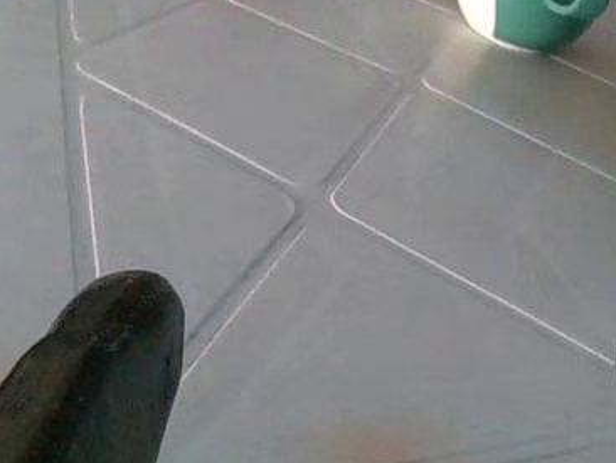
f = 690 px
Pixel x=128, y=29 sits 28.2 centimeters from the camera.
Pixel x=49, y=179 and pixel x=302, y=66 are 12.8 centimeters apart.
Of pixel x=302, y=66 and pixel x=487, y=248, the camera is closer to pixel x=487, y=248.
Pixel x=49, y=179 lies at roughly 19.2 centimeters from the camera.
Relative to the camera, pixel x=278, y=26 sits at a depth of 31.7 centimeters.
